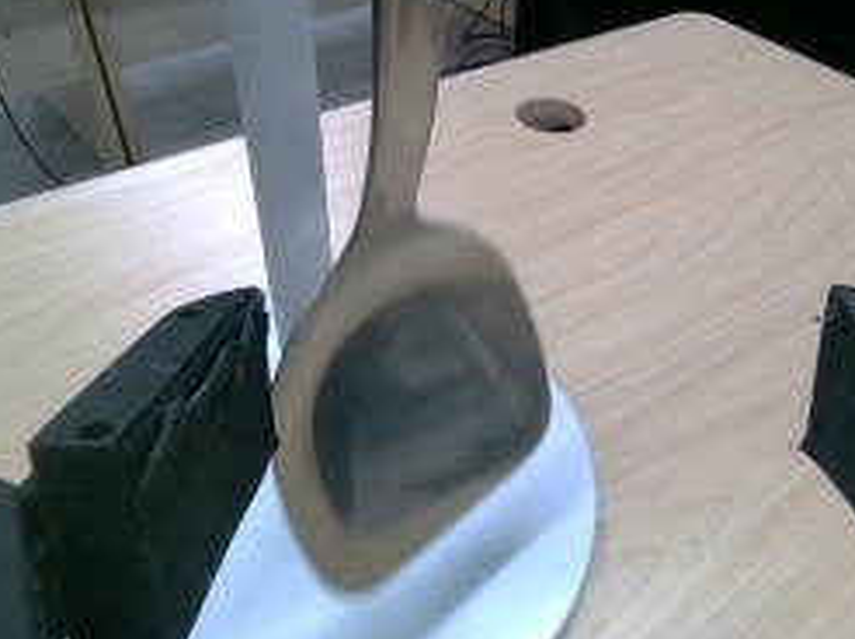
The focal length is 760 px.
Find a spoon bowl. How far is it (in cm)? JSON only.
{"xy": [418, 390], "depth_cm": 19.2}
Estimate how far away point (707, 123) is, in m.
0.522
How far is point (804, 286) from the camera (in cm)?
40.1
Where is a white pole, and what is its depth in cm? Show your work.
Position in the image: (272, 78)
Edge pixels: (241, 120), (318, 113)
Apparent span = sqrt((318 - 241)^2 + (120 - 113)^2) = 77 px
True span: about 1.8 cm
Distance from the camera = focal length * true span / apparent span = 760 * 1.8 / 77 = 17.8 cm
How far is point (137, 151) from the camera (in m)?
1.543
